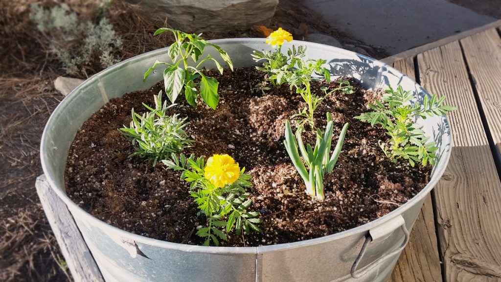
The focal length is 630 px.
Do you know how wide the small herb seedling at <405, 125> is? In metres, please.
0.129 metres
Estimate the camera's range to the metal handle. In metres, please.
0.830 metres
